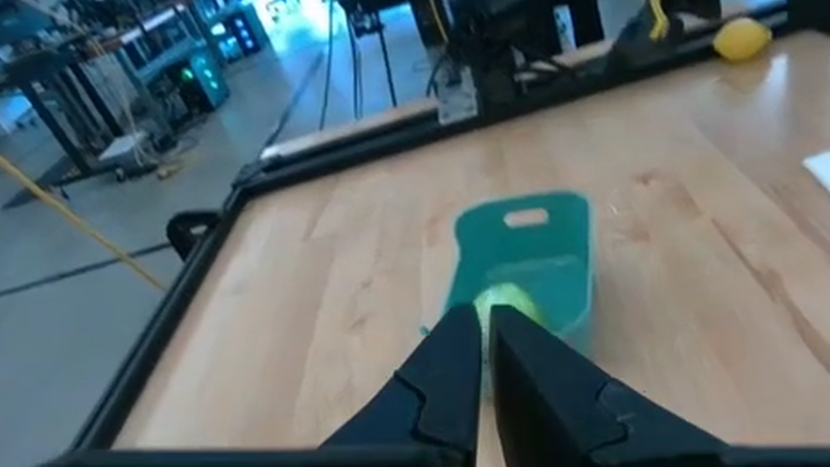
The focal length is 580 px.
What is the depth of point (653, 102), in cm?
62.7
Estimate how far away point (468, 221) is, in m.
0.446
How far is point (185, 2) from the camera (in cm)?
461.1
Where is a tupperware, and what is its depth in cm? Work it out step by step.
Location: (528, 256)
Opposite edges: (457, 254), (591, 271)
Size in pixels = sqrt((591 - 457)**2 + (271 - 254)**2) = 135 px
Physical size ~ 10.2 cm
Depth = focal length * physical size / size in pixels = 580 * 10.2 / 135 = 43.8 cm
